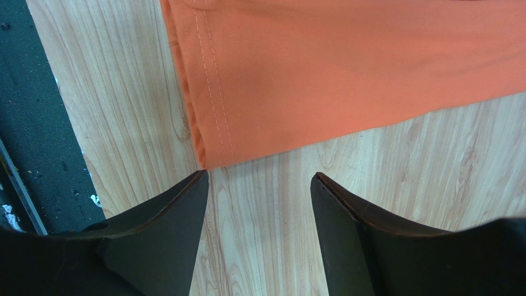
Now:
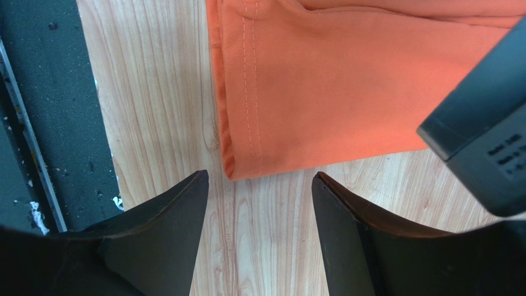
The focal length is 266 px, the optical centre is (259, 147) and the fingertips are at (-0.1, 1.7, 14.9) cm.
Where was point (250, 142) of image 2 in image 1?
[218, 131]
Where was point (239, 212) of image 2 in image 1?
[218, 200]
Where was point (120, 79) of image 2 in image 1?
[81, 76]
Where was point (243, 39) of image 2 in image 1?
[197, 30]
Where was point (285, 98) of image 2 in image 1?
[249, 83]
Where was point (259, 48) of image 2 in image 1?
[215, 38]
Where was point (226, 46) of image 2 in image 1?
[181, 38]
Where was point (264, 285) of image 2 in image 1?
[251, 269]
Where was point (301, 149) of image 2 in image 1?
[271, 134]
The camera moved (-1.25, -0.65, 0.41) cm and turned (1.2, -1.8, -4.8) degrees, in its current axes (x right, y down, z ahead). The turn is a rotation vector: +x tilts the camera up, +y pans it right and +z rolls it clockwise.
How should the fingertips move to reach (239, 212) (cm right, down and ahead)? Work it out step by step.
Match in image 1: (218, 200)
Lens distortion: small
With the camera's turn undone = (218, 200) rotated by (-1.2, 1.8, 4.8) degrees = (222, 202)
Disparity in x = 222 - 239 = -17 px
Pixels from centre = 222 - 259 = -37 px
Depth = (focal length * move right - pixels from centre * move ahead) / disparity = (266 * (-1.25) - (-37) * 0.41) / (-17) = (-332.5 - (-15.17)) / (-17) = -317.33 / (-17) = 18.7 cm
Right of the camera = (x - centre x) * depth / focal length = (239 - 259) * 18.7 / 266 = -1.4 cm
Down from the camera = (y - centre y) * depth / focal length = (212 - 147) * 18.7 / 266 = 4.6 cm
Offset = (right, down, depth) - fingertips = (-1.4, 4.6, 18.7) - (-0.1, 1.7, 14.9) = (-1.3, 2.9, 3.8) cm
If I closed now, would that point be between the fingertips? no
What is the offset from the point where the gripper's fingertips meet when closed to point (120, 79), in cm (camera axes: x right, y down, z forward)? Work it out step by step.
Match in image 1: (81, 76)
Lens distortion: small
With the camera's turn undone = (81, 76) rotated by (-1.2, 1.8, 4.8) degrees = (100, 69)
Disparity in x = 100 - 120 = -20 px
Pixels from centre = 100 - 259 = -159 px
Depth = (focal length * move right - pixels from centre * move ahead) / disparity = (266 * (-1.25) - (-159) * 0.41) / (-20) = (-332.5 - (-65.19)) / (-20) = -267.31 / (-20) = 13.4 cm
Right of the camera = (x - centre x) * depth / focal length = (120 - 259) * 13.4 / 266 = -7.0 cm
Down from the camera = (y - centre y) * depth / focal length = (79 - 147) * 13.4 / 266 = -3.4 cm
Offset = (right, down, depth) - fingertips = (-7.0, -3.4, 13.4) - (-0.1, 1.7, 14.9) = (-6.9, -5.1, -1.5) cm
If I closed now, would that point be between the fingertips? no
